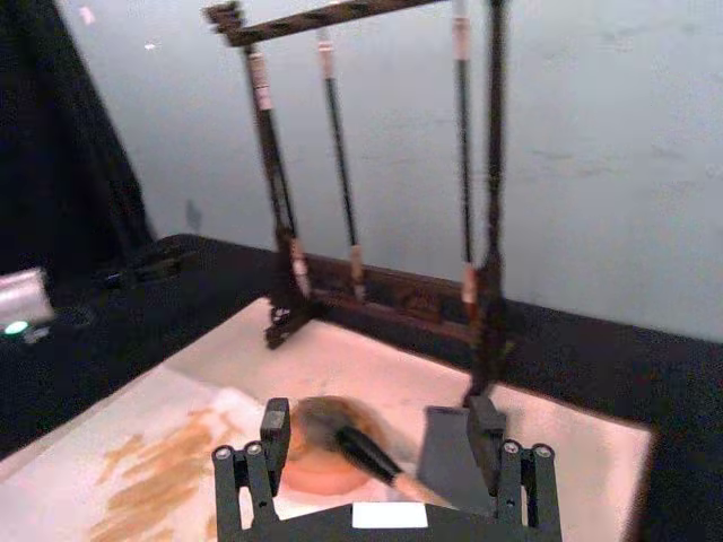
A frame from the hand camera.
Please tell me the depth of the spot at (231, 188) as seen from the camera.

approximately 0.824 m

between the spot at (223, 188) and the spot at (134, 376) which is further from camera

the spot at (223, 188)

From the camera's point of view, how much farther is the spot at (45, 194) than the spot at (180, 437)?

approximately 0.520 m

Work out how far the spot at (629, 202) is from the camera's viewpoint.

approximately 0.433 m

The spot at (333, 428) is how far from the camera?

approximately 0.356 m

